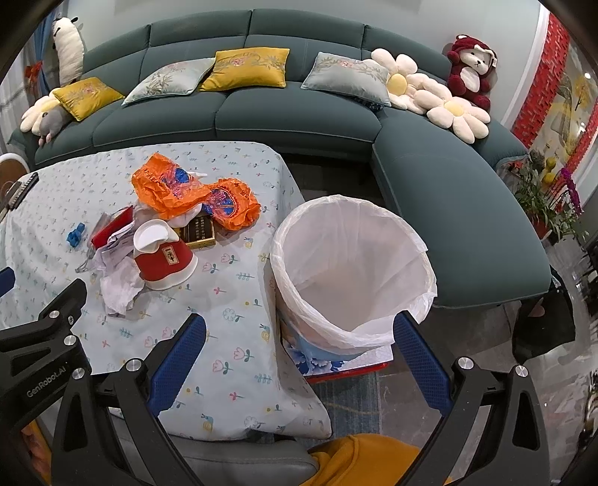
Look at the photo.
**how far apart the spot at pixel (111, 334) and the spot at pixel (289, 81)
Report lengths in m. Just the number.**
1.397

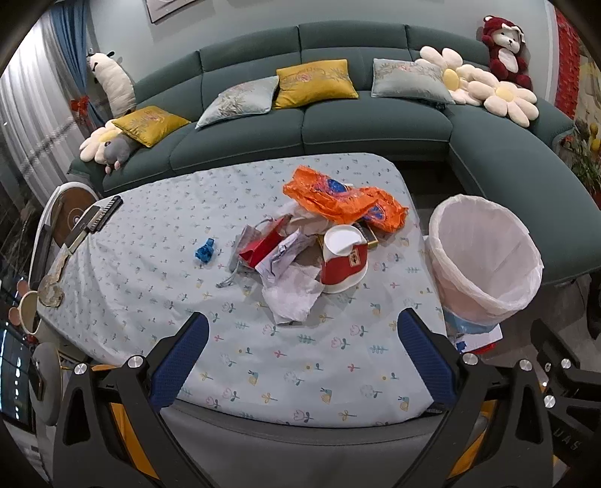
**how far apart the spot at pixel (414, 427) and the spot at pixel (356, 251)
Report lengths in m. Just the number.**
0.247

